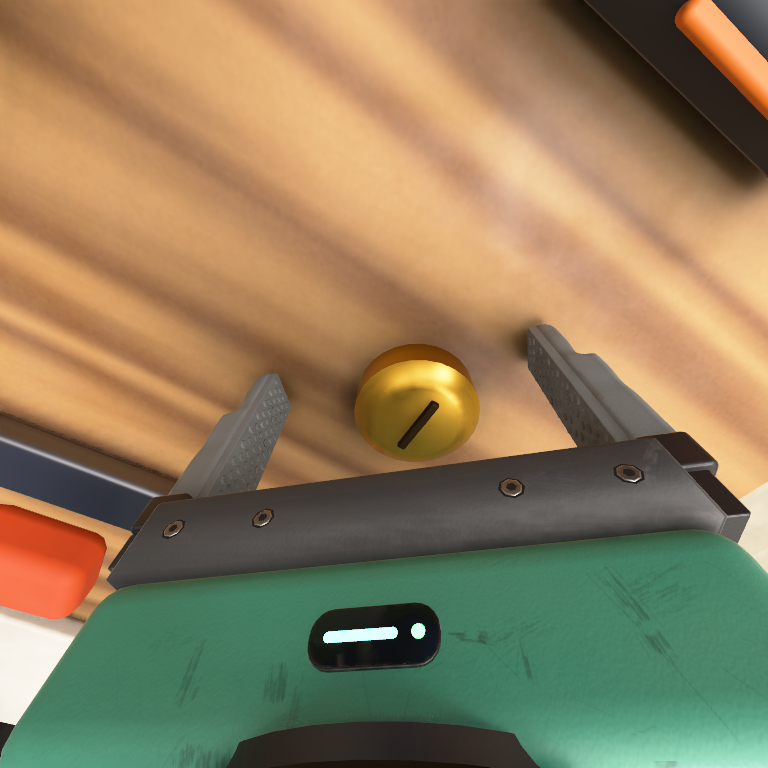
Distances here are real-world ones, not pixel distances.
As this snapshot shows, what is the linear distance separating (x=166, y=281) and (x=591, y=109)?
168mm

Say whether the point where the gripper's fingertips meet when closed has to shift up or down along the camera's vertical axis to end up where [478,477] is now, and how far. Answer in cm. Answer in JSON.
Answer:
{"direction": "down", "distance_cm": 2.5}

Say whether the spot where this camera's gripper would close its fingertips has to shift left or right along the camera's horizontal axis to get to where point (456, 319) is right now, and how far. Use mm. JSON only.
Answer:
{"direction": "right", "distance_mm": 24}

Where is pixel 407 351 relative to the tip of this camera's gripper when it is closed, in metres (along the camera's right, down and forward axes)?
(0.003, -0.008, -0.008)

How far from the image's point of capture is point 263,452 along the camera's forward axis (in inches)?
5.56

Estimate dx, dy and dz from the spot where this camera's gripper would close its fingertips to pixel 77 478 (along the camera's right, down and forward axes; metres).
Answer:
(-0.169, 0.056, 0.027)

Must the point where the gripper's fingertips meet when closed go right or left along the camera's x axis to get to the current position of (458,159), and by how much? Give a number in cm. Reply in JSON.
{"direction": "right", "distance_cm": 1.8}

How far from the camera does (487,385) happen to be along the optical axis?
0.17 metres

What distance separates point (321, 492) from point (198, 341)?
0.393 ft

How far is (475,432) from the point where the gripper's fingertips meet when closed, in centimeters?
5.5

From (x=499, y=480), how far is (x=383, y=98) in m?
0.12

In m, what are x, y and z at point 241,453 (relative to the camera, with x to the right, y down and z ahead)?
(-0.049, 0.024, 0.126)

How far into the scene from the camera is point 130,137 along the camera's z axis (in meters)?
0.13

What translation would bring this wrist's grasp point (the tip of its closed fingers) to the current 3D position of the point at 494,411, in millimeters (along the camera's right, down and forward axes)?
(47, 20, 16)

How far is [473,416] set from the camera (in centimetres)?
15.9

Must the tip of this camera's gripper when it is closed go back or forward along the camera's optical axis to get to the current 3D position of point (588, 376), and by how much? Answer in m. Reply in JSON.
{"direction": "back", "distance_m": 0.051}

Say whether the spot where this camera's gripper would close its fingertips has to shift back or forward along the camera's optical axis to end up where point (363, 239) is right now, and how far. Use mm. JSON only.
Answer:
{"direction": "back", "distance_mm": 24}

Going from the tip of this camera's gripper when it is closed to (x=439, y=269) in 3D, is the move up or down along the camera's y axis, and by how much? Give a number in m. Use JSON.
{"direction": "up", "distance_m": 0.040}

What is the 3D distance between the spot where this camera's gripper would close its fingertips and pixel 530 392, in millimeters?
64

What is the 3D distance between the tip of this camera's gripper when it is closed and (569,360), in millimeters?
69
